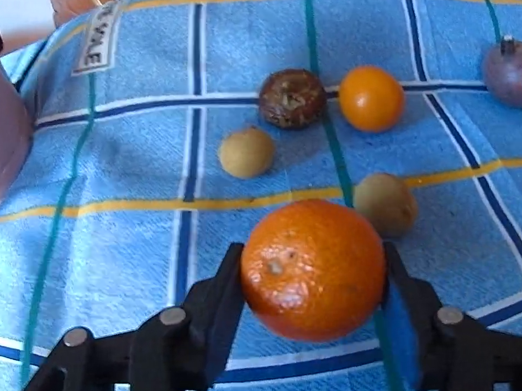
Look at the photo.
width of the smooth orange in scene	4 cm
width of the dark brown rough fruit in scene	4 cm
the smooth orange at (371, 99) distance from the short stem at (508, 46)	11 cm
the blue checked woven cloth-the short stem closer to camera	the blue checked woven cloth
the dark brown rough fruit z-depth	19 cm
